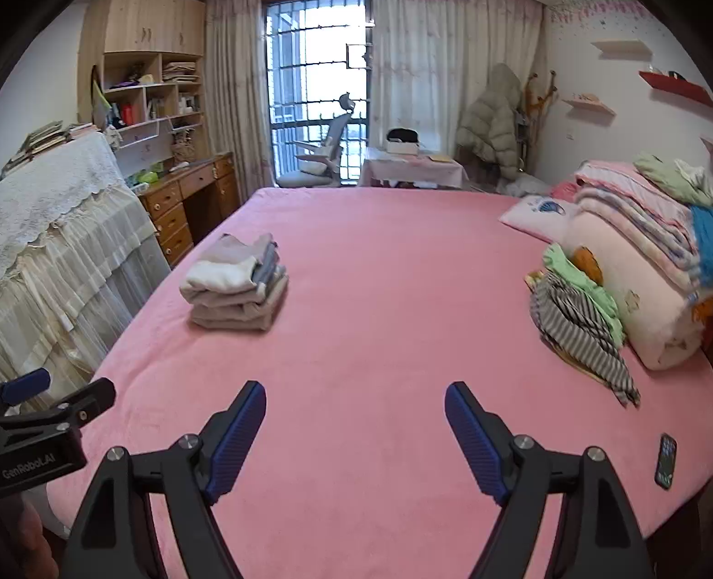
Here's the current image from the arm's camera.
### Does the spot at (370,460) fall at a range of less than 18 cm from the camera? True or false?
false

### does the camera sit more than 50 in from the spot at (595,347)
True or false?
false

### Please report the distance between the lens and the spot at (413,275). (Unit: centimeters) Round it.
82 cm

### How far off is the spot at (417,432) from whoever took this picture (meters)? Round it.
0.43 m

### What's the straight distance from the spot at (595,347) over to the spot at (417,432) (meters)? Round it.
0.52 m

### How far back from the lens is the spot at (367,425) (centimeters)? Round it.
44 cm

